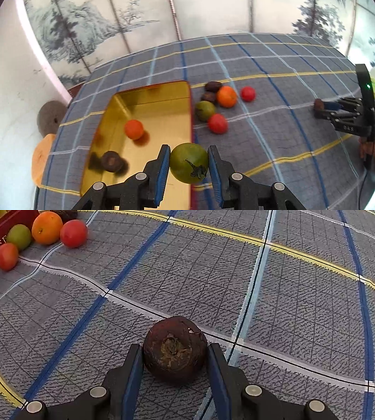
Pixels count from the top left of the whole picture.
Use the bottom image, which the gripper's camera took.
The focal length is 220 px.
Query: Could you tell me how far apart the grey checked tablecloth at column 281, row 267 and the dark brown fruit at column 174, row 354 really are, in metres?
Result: The distance is about 0.123 metres.
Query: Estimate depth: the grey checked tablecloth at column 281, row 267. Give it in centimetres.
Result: Around 16.9 centimetres.
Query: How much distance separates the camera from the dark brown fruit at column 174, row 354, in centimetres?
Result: Around 10.7 centimetres.
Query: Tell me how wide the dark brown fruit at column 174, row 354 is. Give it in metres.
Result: 0.034 metres, roughly.
